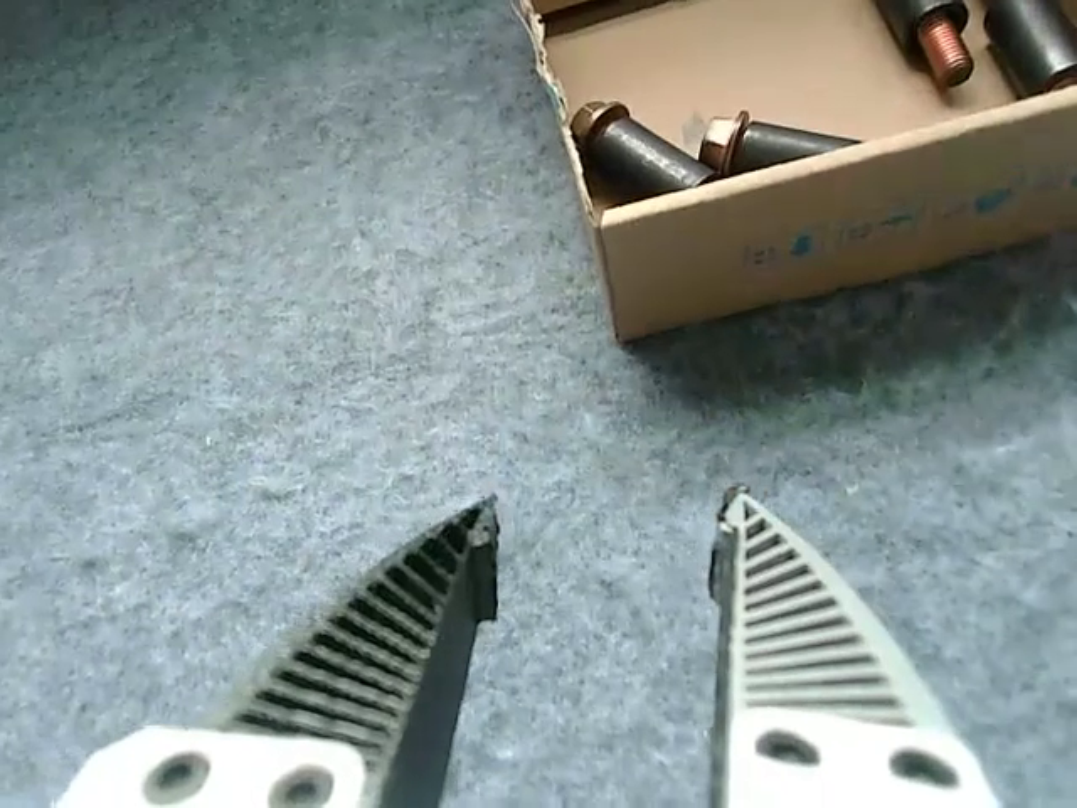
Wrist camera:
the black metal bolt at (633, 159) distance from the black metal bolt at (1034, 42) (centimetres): 11.0
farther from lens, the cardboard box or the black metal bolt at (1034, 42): black metal bolt
